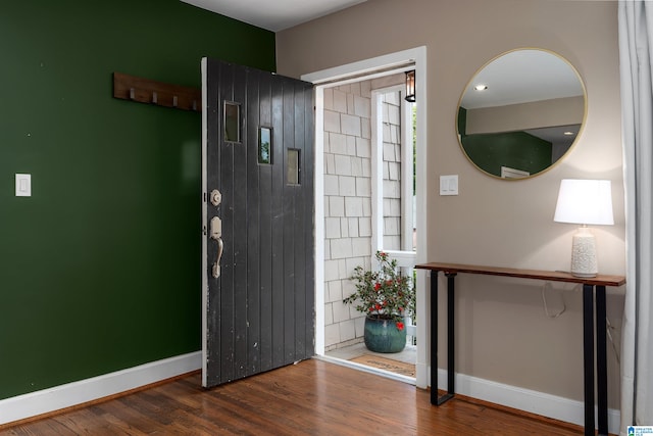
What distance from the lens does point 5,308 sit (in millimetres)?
2715

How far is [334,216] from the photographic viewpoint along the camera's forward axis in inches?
172

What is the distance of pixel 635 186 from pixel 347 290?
2.60m

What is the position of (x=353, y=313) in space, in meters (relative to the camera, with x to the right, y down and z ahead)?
(0.24, 0.87, 4.60)

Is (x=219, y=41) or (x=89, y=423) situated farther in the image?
(x=219, y=41)

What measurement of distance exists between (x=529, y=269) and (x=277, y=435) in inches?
63.3

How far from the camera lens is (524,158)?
2.81 metres

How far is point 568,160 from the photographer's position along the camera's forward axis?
106 inches

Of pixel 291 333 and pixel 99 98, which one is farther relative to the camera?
pixel 291 333

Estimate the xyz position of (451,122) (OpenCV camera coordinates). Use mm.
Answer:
(766, -588, 3125)

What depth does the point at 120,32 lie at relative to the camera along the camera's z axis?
10.4 feet

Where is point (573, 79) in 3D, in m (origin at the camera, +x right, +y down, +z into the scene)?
(1.29, -0.73, 2.66)

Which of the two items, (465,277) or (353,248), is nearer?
(465,277)

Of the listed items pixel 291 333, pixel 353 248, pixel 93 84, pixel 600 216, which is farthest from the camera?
pixel 353 248

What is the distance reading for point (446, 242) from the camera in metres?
3.16

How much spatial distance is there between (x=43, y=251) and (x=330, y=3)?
2.43 m

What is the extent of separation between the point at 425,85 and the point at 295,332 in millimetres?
1951

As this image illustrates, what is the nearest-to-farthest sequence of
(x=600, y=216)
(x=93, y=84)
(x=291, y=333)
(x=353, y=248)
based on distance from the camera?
1. (x=600, y=216)
2. (x=93, y=84)
3. (x=291, y=333)
4. (x=353, y=248)

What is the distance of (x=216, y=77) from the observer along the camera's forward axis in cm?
320

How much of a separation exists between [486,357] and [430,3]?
2204mm

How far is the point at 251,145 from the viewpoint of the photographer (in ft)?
11.2

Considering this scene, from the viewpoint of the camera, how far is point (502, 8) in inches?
114

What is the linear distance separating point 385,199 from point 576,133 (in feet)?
7.62
